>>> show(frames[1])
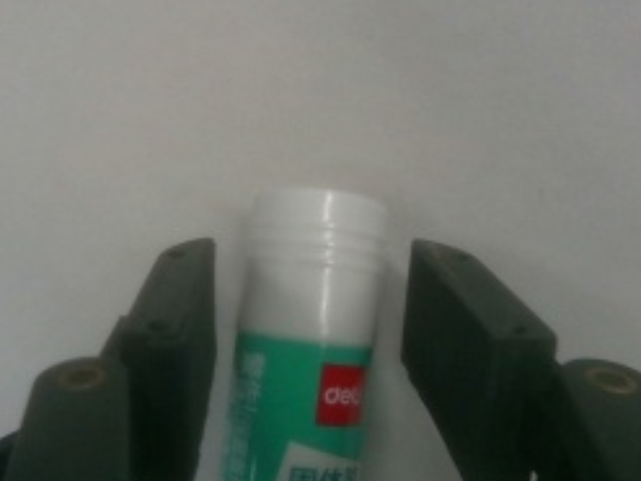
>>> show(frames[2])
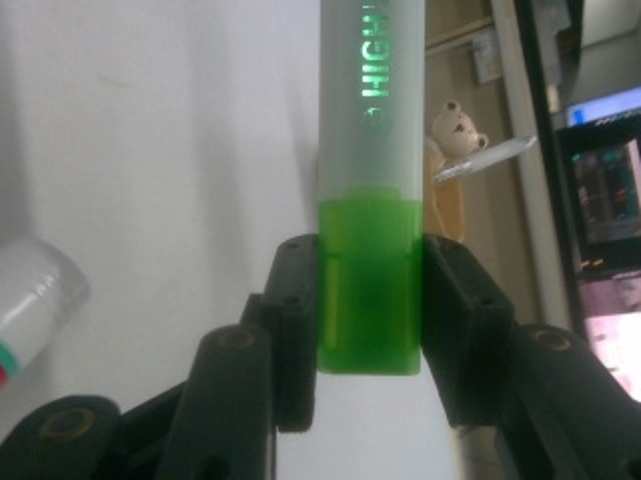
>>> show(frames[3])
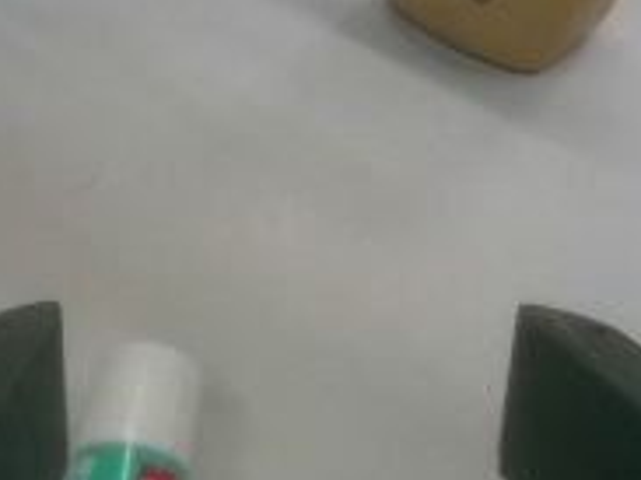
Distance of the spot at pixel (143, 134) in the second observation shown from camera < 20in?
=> Yes.
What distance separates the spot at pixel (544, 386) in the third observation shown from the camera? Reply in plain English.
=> The depth is 3.7in.
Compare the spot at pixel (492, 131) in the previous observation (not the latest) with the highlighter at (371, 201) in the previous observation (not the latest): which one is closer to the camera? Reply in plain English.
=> The closer one is the highlighter at (371, 201) in the previous observation (not the latest).
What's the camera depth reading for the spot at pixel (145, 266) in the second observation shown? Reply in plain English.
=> The camera is 6.5in from the spot at pixel (145, 266) in the second observation shown.
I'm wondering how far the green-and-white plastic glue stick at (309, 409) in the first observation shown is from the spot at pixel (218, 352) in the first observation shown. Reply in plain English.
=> Somewhere around 0.8in.
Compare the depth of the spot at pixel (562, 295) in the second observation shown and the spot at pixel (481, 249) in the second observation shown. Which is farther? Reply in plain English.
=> It's the spot at pixel (481, 249) in the second observation shown.
